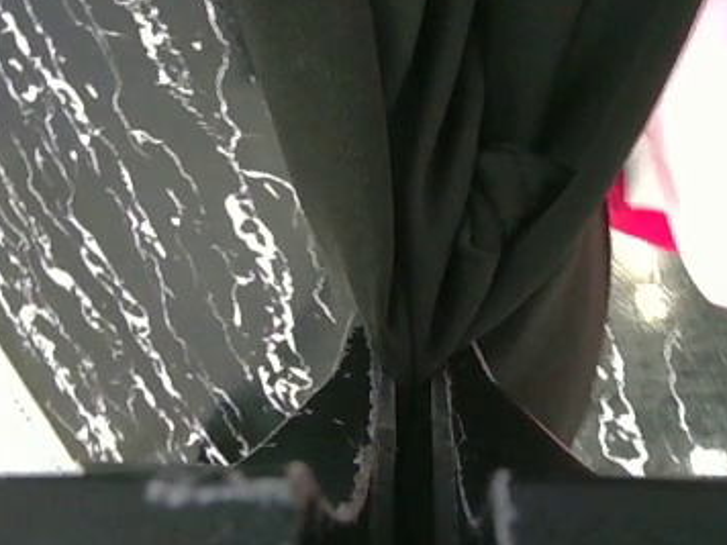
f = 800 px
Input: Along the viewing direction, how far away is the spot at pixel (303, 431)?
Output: approx. 92 mm
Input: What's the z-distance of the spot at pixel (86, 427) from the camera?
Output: approx. 727 mm
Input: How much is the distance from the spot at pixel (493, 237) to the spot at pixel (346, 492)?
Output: approx. 52 mm
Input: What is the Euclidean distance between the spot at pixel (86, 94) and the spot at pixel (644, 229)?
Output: approx. 359 mm
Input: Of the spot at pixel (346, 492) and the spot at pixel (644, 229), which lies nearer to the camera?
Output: the spot at pixel (346, 492)
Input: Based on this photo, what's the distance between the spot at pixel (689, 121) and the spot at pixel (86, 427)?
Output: approx. 619 mm
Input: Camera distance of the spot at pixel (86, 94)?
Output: approx. 510 mm
